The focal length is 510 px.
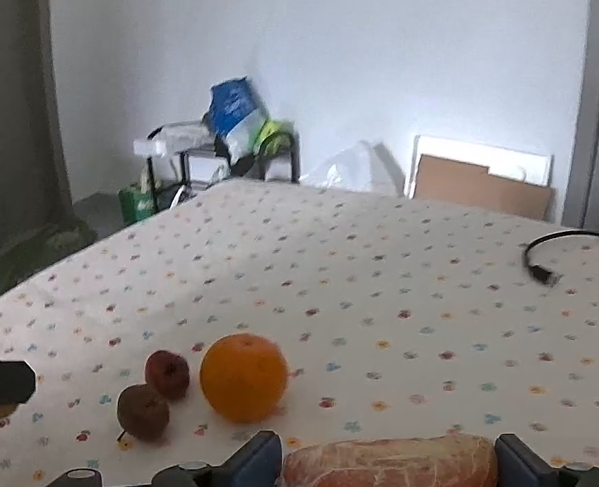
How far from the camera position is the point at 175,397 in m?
0.248

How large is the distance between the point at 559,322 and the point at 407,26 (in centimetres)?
150.7

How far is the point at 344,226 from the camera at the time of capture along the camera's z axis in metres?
0.444

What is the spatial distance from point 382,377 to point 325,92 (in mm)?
1678

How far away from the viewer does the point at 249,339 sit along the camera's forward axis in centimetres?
23.7

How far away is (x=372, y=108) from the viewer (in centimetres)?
174.8

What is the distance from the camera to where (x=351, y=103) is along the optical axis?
1.782 meters

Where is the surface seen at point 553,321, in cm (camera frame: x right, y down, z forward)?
(15.6, 4.6, 28.9)

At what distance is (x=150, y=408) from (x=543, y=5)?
1.564 m

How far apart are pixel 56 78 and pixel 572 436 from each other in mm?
2832

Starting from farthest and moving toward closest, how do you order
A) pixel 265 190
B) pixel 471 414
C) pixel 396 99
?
pixel 396 99, pixel 265 190, pixel 471 414

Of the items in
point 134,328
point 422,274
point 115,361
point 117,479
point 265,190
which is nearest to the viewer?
point 117,479

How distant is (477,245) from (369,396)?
199mm

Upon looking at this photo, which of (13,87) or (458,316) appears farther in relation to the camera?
(13,87)

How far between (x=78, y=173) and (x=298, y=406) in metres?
2.689

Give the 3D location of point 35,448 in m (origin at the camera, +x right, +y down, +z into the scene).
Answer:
(-0.138, 0.095, 0.222)

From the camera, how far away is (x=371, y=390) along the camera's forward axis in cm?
24.9

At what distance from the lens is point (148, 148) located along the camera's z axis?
201.3 centimetres

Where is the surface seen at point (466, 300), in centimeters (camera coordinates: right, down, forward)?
(10.7, 3.5, 31.8)

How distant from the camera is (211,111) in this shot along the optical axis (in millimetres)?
1947

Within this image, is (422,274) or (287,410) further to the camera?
(422,274)

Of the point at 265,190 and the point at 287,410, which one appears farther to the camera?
the point at 265,190

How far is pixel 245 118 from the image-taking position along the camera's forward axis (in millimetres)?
1854
